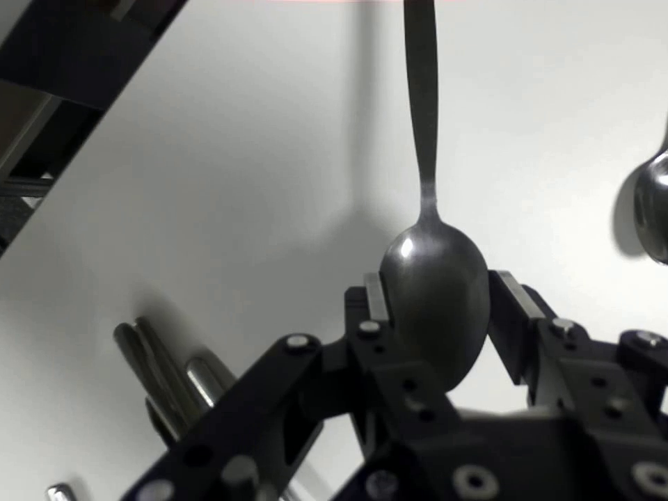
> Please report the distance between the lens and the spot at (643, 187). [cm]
20.8
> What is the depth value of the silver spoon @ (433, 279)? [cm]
16.2
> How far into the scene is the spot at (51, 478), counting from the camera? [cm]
28.7
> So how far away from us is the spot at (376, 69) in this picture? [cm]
23.3
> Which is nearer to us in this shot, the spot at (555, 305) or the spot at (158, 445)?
spot at (555, 305)
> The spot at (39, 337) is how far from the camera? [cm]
27.9
